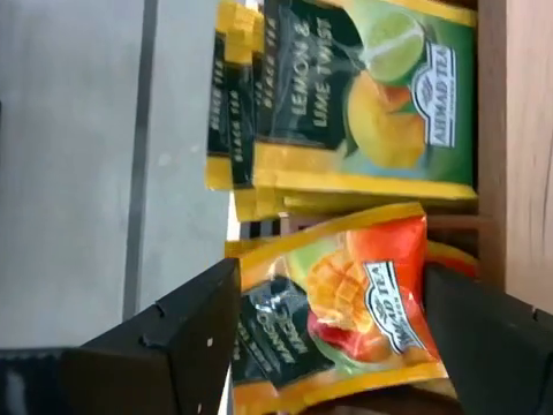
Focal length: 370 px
camera-to-spot at (x=224, y=155) distance - 13cm
deeper of the spot at (x=165, y=52) and the orange sachet @ (x=356, y=311) - the spot at (x=165, y=52)
the spot at (x=146, y=129) depth value - 145cm
dist the orange sachet @ (x=356, y=311) to the spot at (x=165, y=52) - 150cm
